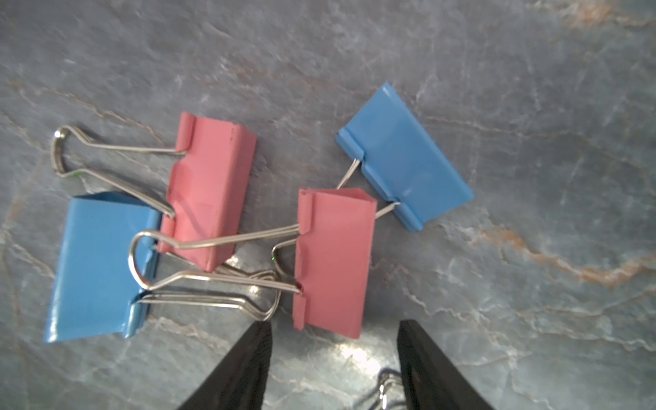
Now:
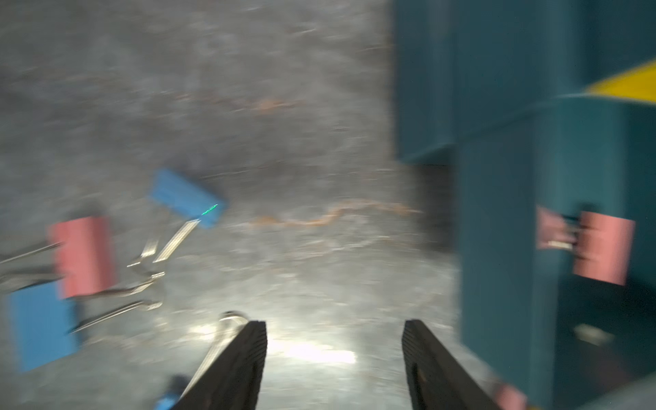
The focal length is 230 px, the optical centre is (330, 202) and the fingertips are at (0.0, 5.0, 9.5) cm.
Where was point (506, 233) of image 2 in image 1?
out of view
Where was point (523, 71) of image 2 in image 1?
out of view
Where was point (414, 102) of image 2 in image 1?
out of view
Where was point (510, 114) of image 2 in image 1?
out of view
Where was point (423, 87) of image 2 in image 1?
out of view
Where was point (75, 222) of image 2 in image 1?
[211, 124]
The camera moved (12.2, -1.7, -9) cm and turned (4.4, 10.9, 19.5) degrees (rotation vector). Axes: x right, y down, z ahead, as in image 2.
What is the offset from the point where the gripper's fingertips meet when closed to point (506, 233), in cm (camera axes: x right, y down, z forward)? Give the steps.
Match in image 1: out of view, so can't triangulate
Depth by eye ~ 13.2 cm
Right of the camera = (x - centre x) * depth / focal length = (506 - 330) * 13.2 / 230 = 10.1 cm
Down from the camera = (y - centre y) * depth / focal length = (233 - 202) * 13.2 / 230 = 1.8 cm
From the fingertips = (right, down, depth) - fingertips = (10.1, 1.8, 13.2) - (0.0, 5.0, 9.5) = (10.1, -3.2, 3.7) cm
Is that point where the fingertips would close? no
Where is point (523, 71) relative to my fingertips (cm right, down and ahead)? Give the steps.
Match in image 1: out of view, so can't triangulate
Depth by eye ~ 11.7 cm
Right of the camera ~ 9.8 cm
Down from the camera ~ -6.3 cm
From the fingertips = (right, down, depth) - fingertips = (9.8, -6.3, 11.7) - (0.0, 5.0, 9.5) = (9.8, -11.3, 2.2) cm
Is that point where the fingertips would close? no
